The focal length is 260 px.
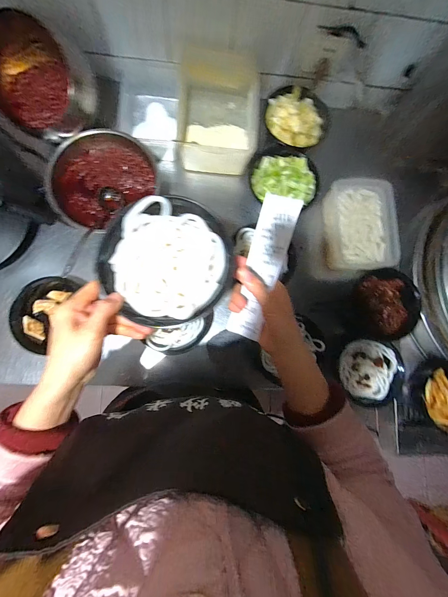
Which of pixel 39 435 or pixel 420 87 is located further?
pixel 420 87

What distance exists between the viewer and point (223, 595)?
122 millimetres

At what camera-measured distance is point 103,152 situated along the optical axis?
61.6 centimetres

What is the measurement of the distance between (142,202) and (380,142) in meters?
0.846

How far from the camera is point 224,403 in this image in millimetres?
321

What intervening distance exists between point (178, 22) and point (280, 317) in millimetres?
722

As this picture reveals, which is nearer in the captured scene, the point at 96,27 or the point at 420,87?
the point at 96,27

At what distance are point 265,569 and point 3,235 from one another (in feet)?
2.257

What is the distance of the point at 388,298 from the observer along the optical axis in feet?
1.979

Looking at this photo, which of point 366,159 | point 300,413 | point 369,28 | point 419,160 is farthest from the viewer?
point 366,159

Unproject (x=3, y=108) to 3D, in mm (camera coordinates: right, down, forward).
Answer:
(-490, -423, 568)

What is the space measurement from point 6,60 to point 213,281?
67.3 centimetres

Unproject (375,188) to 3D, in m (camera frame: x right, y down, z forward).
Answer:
(0.396, -0.289, 0.668)

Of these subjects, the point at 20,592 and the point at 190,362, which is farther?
the point at 190,362

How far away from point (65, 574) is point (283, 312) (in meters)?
0.309

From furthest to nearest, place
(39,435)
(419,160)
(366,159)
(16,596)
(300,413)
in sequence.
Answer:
(366,159), (419,160), (300,413), (39,435), (16,596)

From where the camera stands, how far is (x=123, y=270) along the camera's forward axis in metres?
0.339

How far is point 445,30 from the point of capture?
57.9 centimetres

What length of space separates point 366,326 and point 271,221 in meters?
0.404

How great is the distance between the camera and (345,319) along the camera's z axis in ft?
2.061

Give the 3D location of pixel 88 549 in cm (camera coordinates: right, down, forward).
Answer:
(-8.1, 15.1, 15.4)

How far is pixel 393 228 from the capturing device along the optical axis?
655 millimetres

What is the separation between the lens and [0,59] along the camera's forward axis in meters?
0.526
